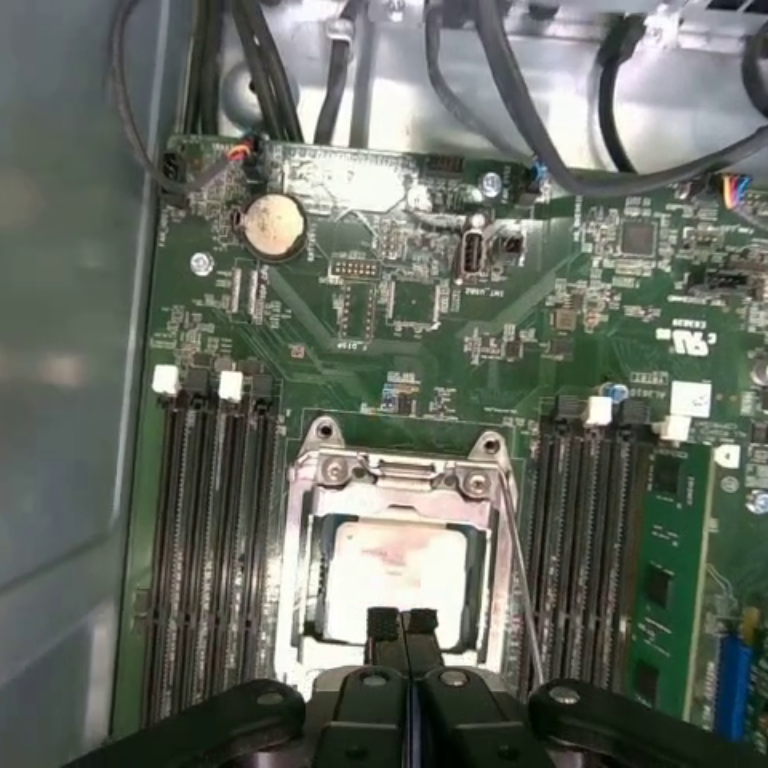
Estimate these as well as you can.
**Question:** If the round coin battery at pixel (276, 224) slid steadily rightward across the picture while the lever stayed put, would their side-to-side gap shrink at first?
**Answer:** Yes.

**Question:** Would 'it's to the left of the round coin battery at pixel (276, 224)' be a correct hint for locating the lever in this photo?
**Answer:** No.

